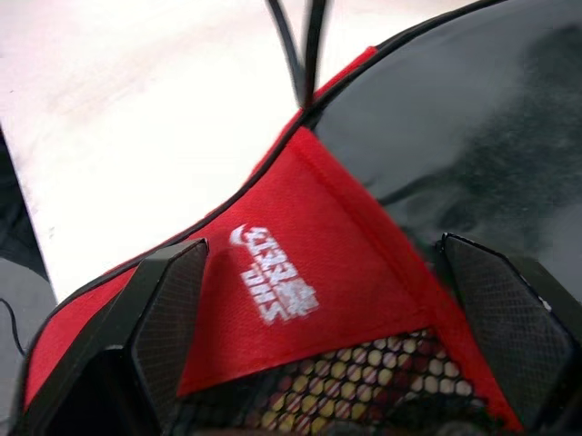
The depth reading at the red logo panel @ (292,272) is 0.102 m.
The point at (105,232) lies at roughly 0.153 m from the camera.
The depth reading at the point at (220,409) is 0.096 m.
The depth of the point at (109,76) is 0.213 m.
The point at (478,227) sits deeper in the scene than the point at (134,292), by 0.032 m.
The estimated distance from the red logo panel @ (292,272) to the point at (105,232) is 0.095 m.
